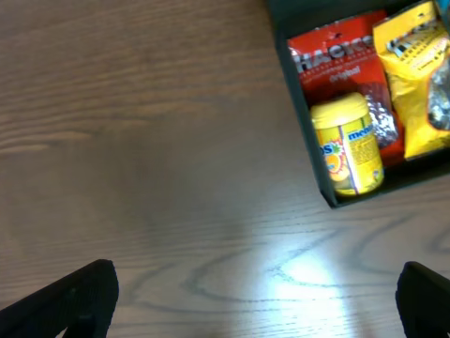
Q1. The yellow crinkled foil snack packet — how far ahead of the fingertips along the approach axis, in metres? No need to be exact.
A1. About 0.25m.

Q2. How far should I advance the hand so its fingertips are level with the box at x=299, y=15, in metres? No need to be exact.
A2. About 0.24m.

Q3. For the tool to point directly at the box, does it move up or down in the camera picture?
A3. Up.

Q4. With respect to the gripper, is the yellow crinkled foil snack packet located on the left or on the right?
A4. Right.

